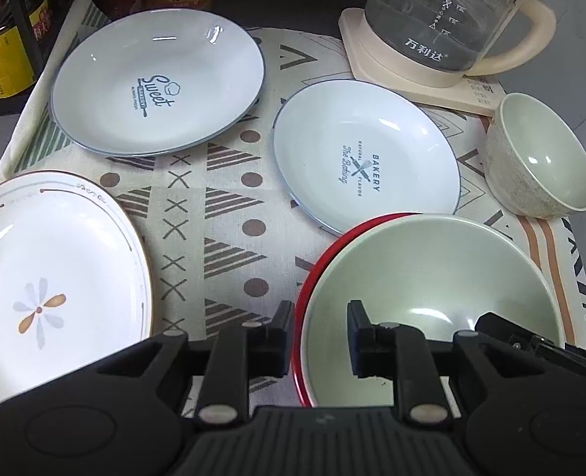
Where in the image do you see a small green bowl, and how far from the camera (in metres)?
(540,155), 0.350 metres

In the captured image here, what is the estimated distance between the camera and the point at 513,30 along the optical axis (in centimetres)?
46.9

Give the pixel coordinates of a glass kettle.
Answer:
(443, 3)

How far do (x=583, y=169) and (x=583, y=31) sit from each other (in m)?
0.422

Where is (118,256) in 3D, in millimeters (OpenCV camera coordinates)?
(-122, 14, 229)

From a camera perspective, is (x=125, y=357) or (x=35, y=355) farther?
(x=35, y=355)

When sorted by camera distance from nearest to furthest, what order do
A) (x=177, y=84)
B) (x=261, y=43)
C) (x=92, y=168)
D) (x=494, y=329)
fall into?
(x=494, y=329)
(x=92, y=168)
(x=177, y=84)
(x=261, y=43)

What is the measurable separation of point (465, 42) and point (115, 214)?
350 millimetres

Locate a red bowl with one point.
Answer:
[313,283]

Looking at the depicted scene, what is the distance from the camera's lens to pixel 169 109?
0.303m

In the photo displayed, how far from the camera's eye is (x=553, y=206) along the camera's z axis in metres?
0.270

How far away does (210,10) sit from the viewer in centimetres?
36.5

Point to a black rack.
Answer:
(20, 9)

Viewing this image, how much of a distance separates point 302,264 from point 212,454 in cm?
22.3

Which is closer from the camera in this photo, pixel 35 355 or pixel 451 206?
pixel 35 355

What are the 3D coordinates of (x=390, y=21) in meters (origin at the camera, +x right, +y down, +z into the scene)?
(0.095, -0.219, 0.307)

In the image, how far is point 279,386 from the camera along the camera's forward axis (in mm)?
234

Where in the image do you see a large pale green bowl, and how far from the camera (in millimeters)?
(429, 288), 211 millimeters

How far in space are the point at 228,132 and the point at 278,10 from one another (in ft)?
0.678

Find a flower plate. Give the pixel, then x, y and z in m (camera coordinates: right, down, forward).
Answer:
[37, 283], at (-0.192, 0.036, 0.218)

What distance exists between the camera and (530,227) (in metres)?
0.333

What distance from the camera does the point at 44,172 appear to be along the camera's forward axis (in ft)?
0.745

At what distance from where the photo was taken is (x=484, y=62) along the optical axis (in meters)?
0.353
